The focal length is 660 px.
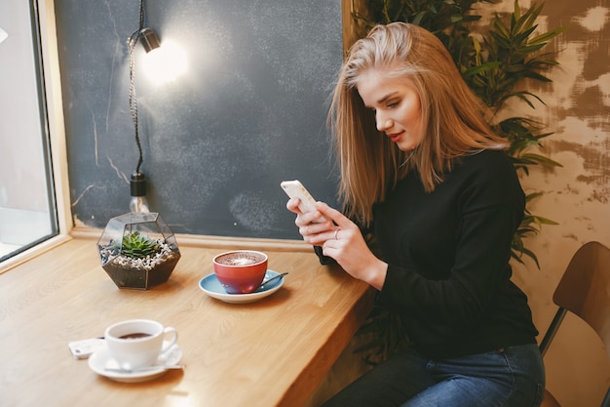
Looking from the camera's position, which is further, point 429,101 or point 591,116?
point 591,116

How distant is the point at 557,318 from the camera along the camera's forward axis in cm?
162

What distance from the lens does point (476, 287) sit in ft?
4.23

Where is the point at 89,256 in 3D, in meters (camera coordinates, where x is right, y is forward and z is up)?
(-0.56, 1.72, -0.14)

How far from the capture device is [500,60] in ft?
6.11

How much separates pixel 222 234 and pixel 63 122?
56cm

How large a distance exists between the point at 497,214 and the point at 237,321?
55 cm

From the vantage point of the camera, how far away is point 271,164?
5.67ft

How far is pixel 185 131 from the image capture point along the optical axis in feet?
5.86

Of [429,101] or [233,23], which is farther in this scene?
[233,23]

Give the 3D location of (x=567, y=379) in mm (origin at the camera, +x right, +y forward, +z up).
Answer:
(823, 2080, -549)

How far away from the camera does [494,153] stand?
135 cm

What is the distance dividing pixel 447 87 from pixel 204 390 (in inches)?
30.0

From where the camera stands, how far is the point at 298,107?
1.67m

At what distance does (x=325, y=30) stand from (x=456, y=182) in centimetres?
52

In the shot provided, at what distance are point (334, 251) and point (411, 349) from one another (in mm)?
339

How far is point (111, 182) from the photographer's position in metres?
1.89

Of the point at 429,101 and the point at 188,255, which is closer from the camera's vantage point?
the point at 429,101

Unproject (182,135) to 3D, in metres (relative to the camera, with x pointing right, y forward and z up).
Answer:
(-0.33, 1.79, 0.18)

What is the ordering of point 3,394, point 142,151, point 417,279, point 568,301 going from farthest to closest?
point 142,151
point 568,301
point 417,279
point 3,394

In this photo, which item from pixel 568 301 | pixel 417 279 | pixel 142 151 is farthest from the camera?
pixel 142 151

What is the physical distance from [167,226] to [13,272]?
1.31 ft

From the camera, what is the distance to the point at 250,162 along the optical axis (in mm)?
1748
